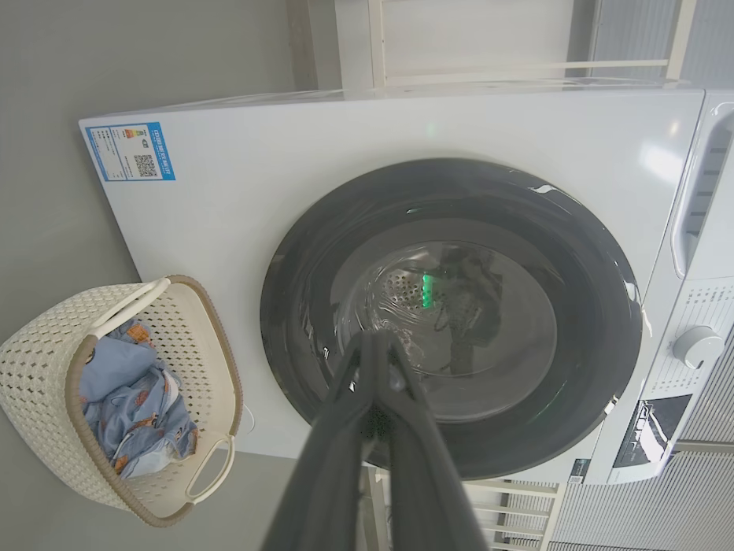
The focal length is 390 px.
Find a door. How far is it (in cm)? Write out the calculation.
Pixel: (307, 312)
Edges: (276, 247), (630, 373)
Size in the image = sqrt((630 - 276)^2 + (373 - 247)^2) = 376 px
Real size ≈ 44.6 cm
Distance from the camera = focal length * real size / size in the image = 390 * 44.6 / 376 = 46.3 cm
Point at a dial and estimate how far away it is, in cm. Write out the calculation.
Pixel: (696, 346)
Edges: (685, 365), (711, 329)
Size in the image = sqrt((711 - 685)^2 + (365 - 329)^2) = 44 px
Real size ≈ 5.2 cm
Distance from the camera = focal length * real size / size in the image = 390 * 5.2 / 44 = 46.1 cm
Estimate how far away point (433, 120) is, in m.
0.40
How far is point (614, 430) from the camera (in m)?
0.55
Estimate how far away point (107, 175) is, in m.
0.49
